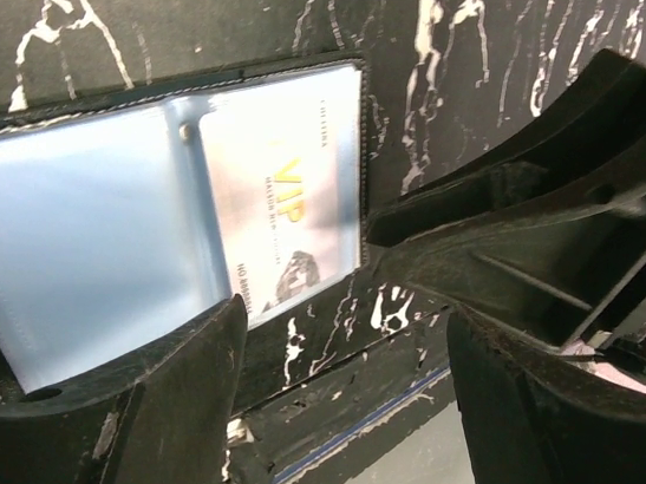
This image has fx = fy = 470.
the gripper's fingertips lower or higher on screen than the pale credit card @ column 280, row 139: lower
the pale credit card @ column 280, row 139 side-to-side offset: left: 23mm
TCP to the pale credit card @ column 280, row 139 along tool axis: 53mm
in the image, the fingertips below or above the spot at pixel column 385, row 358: above
